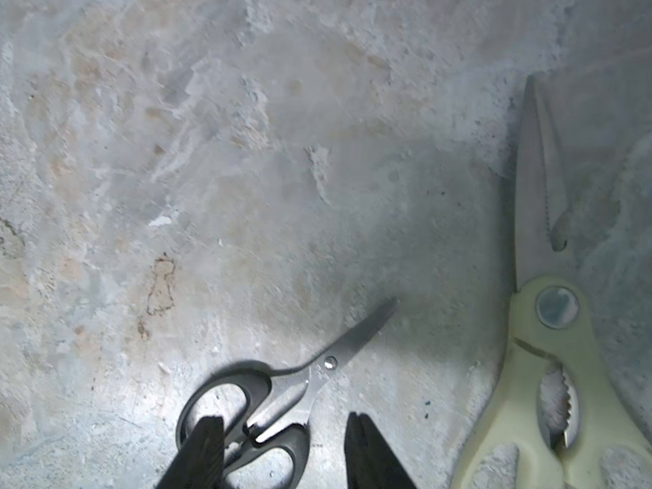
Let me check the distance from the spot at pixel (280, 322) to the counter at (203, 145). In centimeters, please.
~8.6 centimeters.
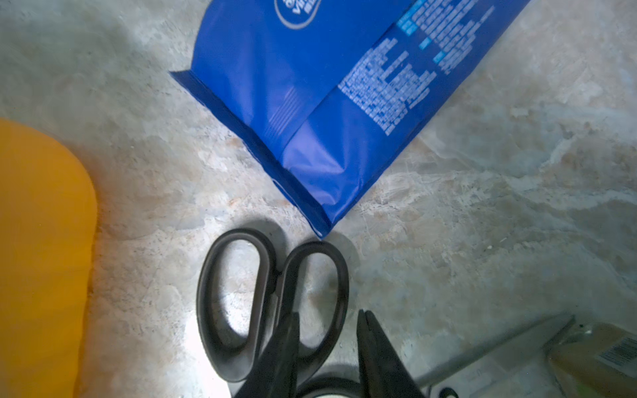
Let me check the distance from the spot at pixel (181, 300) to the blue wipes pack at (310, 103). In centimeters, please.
~10.6 centimeters.
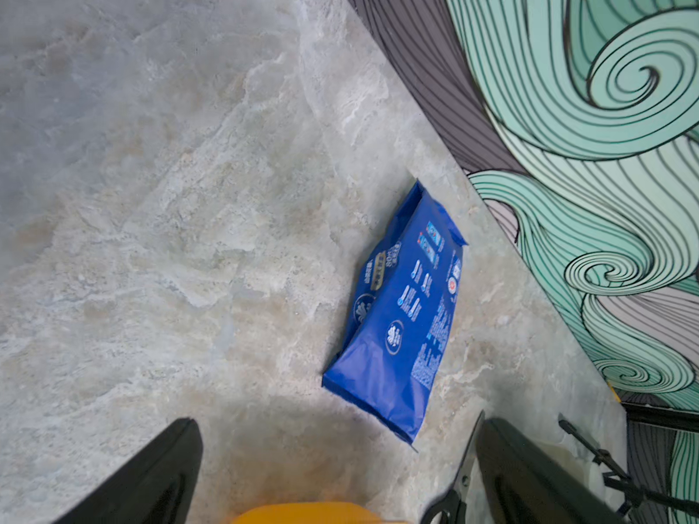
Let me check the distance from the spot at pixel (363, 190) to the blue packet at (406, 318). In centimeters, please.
~12.9 centimeters.
